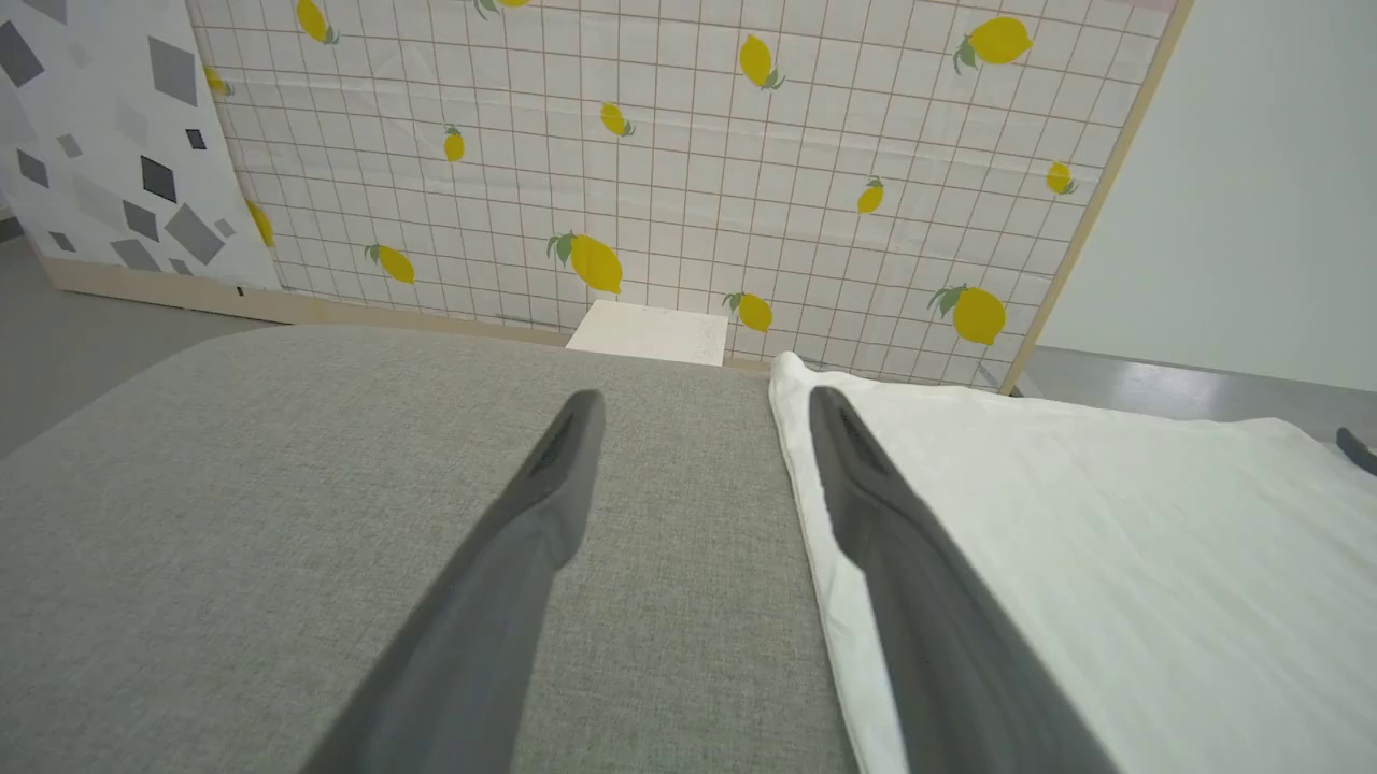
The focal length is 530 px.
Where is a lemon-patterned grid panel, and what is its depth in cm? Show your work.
Position in the image: (689, 161)
Edge pixels: (247, 196), (1096, 196)
Size in pixels = 1096 − 247 = 849 px
Physical size ≈ 128.6 cm
Depth = focal length × physical size ÷ size in pixels = 530 × 128.6 ÷ 849 = 80.3 cm
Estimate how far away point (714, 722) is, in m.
0.160
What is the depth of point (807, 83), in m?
0.670
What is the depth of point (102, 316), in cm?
97.5
